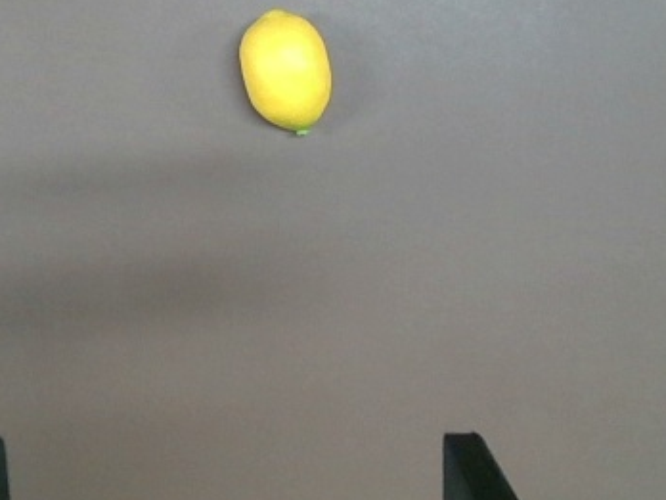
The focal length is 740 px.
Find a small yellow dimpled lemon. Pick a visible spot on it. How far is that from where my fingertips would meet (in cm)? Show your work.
Where the fingertips would meet: at (227, 445), depth ≈ 16.4 cm
Small yellow dimpled lemon: at (282, 52), depth ≈ 51.2 cm
Ahead = object depth - fingertip depth = 51.2 - 16.4 = 34.8 cm
Right of the fingertips ≈ 1.5 cm
Down from the fingertips ≈ -14.4 cm
Straight-line distance = sqrt(ahead^2 + right^2 + down^2) = sqrt(34.8^2 + 1.5^2 + (-14.4)^2) = 37.7 cm
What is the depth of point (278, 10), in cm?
55.4
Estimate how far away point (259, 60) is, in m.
0.517
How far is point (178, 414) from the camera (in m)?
0.611
